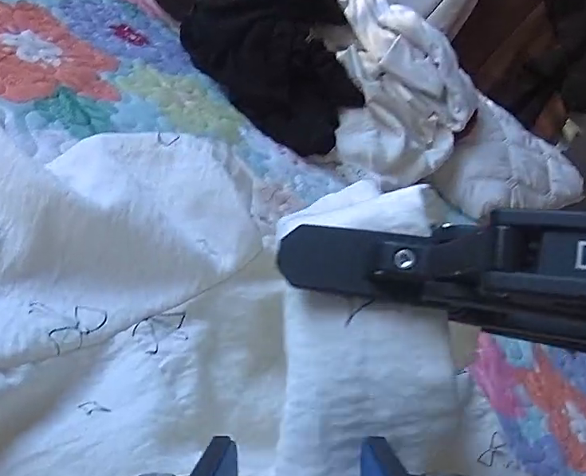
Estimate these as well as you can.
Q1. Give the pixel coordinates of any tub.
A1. No tub in this image

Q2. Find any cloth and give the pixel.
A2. (365, 394)

